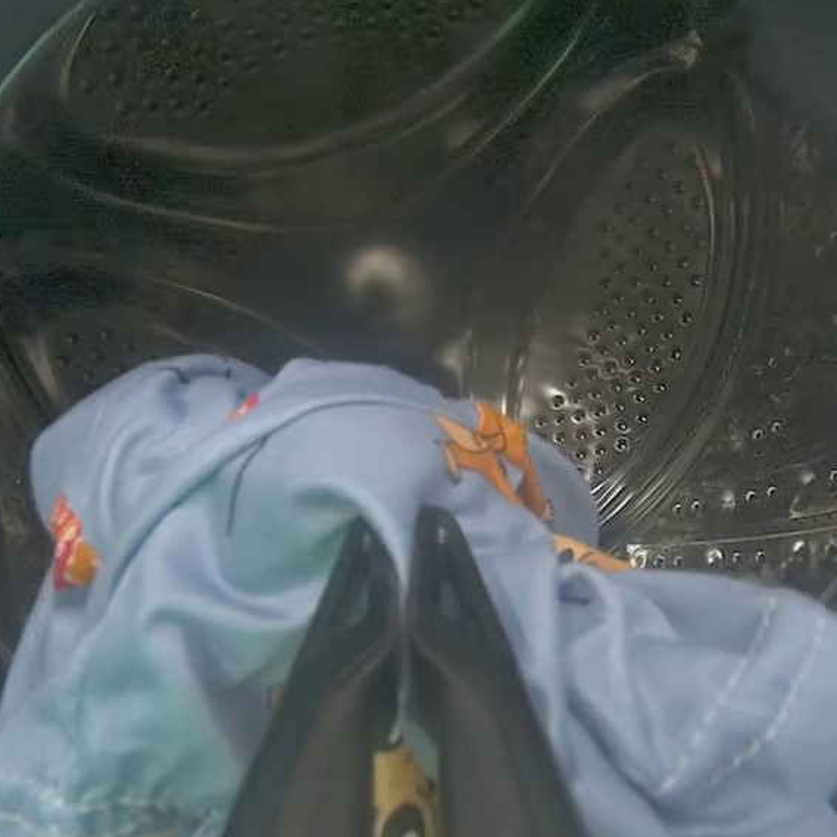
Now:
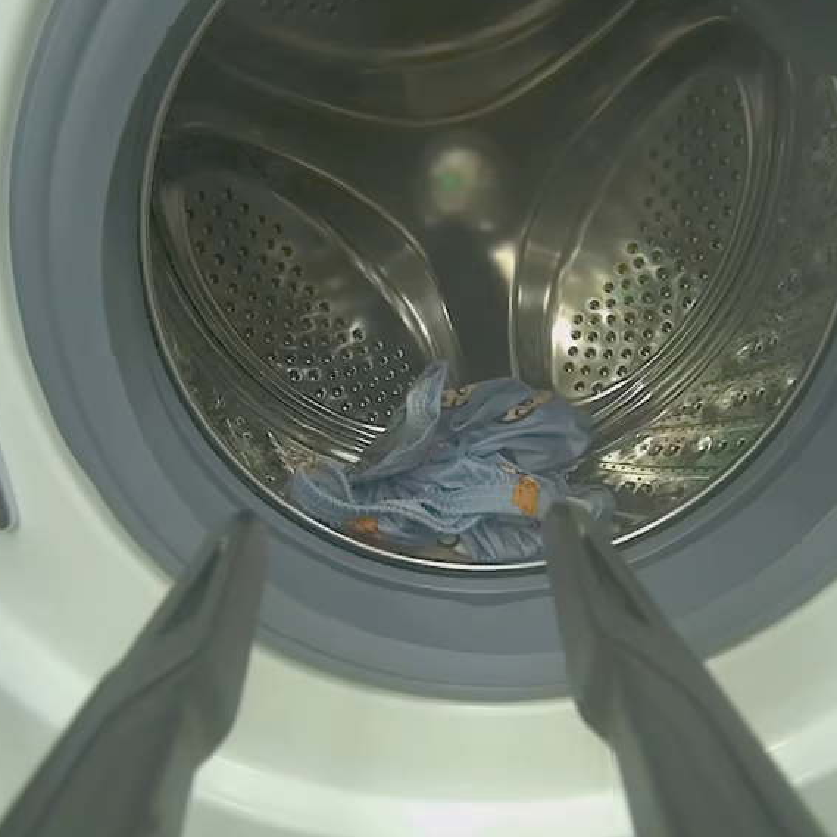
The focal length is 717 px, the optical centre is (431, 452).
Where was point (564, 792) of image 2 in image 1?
out of view
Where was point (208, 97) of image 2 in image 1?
[64, 226]
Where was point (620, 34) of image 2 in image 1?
[550, 99]
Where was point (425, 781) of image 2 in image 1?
out of view
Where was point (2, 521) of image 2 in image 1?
out of view
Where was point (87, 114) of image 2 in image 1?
out of view
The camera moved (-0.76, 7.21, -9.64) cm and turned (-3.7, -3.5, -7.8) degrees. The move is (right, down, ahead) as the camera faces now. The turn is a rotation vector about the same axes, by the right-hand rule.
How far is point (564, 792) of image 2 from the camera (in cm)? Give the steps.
Match in image 1: out of view, so can't triangulate
Depth by eye: about 34.9 cm
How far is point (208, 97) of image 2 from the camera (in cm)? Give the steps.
Match in image 1: (64, 226)
Lens distortion: small
With the camera's turn undone = (64, 226) rotated by (3.7, 3.5, 7.8) degrees = (146, 136)
Parallax in x = 146 - 208 = -62 px
Pixels from centre = 146 - 431 = -285 px
Depth = (focal length * move right - pixels from centre * move ahead) / parallax = (717 * (-0.76) - (-285) * (-9.64)) / (-62) = (-544.92 - 2747.4) / (-62) = -3292.32 / (-62) = 53.1 cm
